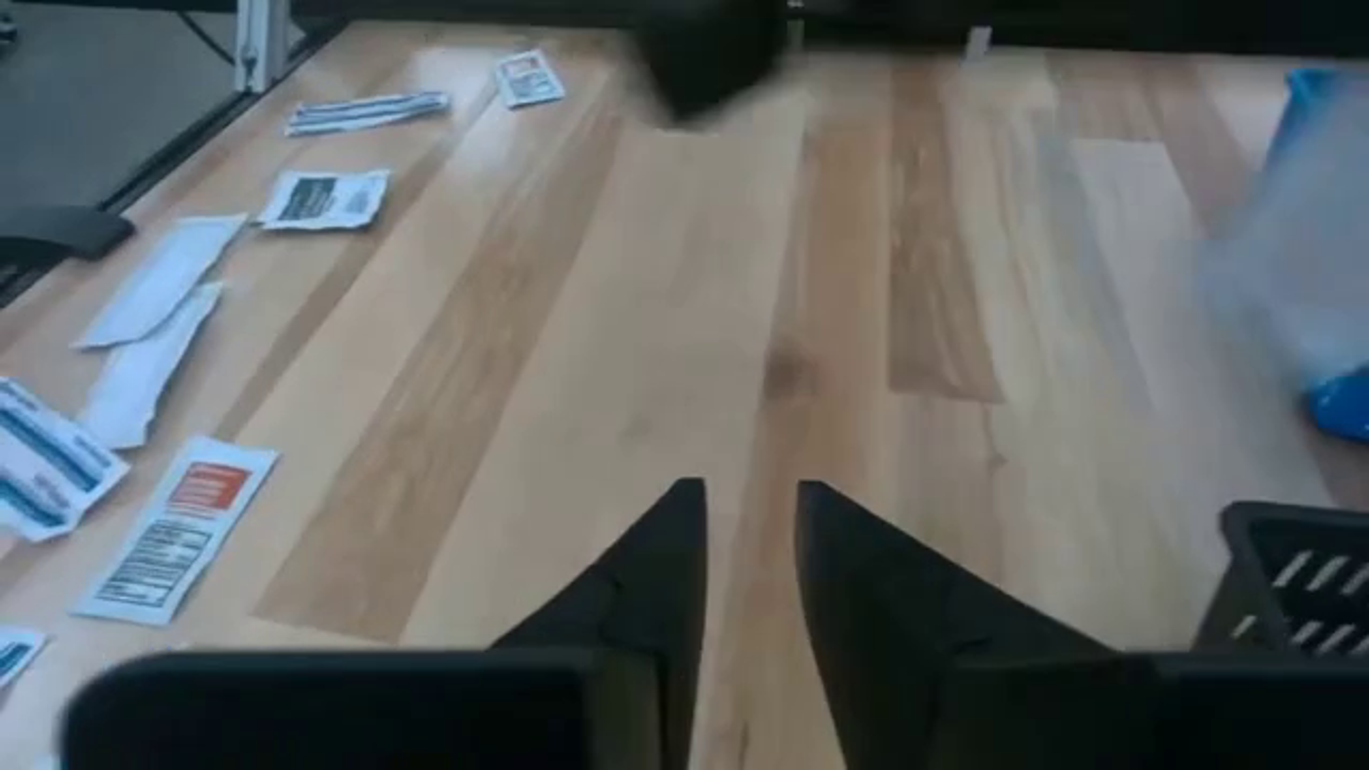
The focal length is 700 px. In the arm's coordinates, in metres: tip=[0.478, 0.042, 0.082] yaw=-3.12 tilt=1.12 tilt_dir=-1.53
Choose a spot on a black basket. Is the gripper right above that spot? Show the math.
Black basket: pixel (1295, 578)
Where the gripper would land: (739, 706)
Error right in the picture ≈ 0.124 m
Error up in the picture ≈ 0.012 m
Picture right, in the arm's axes = (cos(yaw), sin(yaw)) = (cos(-3.12), sin(-3.12)) = (-1.000, -0.022)
Picture up, in the arm's axes = (-sin(yaw), cos(yaw)) = (0.022, -1.000)
Move = error right * picture right + error up * picture up = 0.124 * (-1.000, -0.022) + 0.012 * (0.022, -1.000) = (-0.124, -0.015) m
New position = tip + move = (0.478, 0.042) + (-0.124, -0.015) = (0.354, 0.027) m
Distance to move = sqrt((-0.124)^2 + (-0.015)^2) = 0.125 m
Lined up (within 0.02 m)? 0.125 >= 0.02, so no
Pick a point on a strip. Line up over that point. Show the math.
Strip: pixel (217, 473)
Where the gripper would land: (739, 706)
Error right in the picture ≈ -0.170 m
Error up in the picture ≈ 0.075 m
Picture right, in the arm's axes = (cos(yaw), sin(yaw)) = (cos(-3.12), sin(-3.12)) = (-1.000, -0.022)
Picture up, in the arm's axes = (-sin(yaw), cos(yaw)) = (0.022, -1.000)
Move = error right * picture right + error up * picture up = -0.170 * (-1.000, -0.022) + 0.075 * (0.022, -1.000) = (0.172, -0.071) m
New position = tip + move = (0.478, 0.042) + (0.172, -0.071) = (0.650, -0.029) m
Distance to move = sqrt(0.172^2 + (-0.071)^2) = 0.186 m
Lined up to begin with (within 0.02 m)? 0.186 >= 0.02, so no
